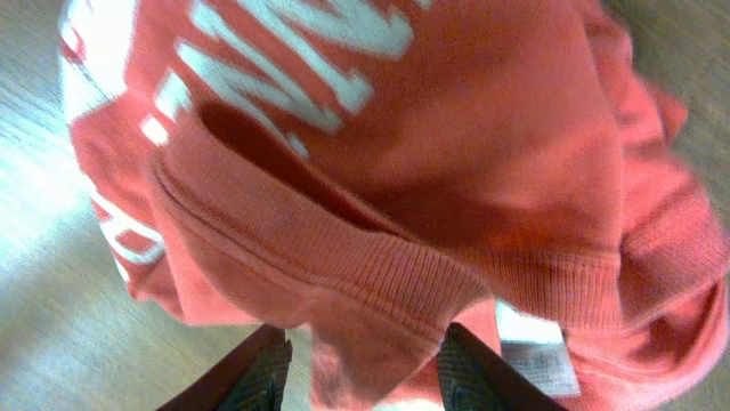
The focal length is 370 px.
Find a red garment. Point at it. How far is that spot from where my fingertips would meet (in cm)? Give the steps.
Where the fingertips would meet: pixel (360, 340), depth ≈ 9.5 cm
Red garment: pixel (366, 161), depth ≈ 9.0 cm
Forward = object depth − fingertip depth = 9.0 − 9.5 = -0.5 cm
Right of the fingertips ≈ 0.1 cm
Down from the fingertips ≈ -4.5 cm
Distance = √(forward² + right² + down²) = √((-0.5)² + 0.1² + (-4.5)²) = 4.5 cm
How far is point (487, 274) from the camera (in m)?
0.096
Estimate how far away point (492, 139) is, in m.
0.087
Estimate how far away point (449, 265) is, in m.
0.080
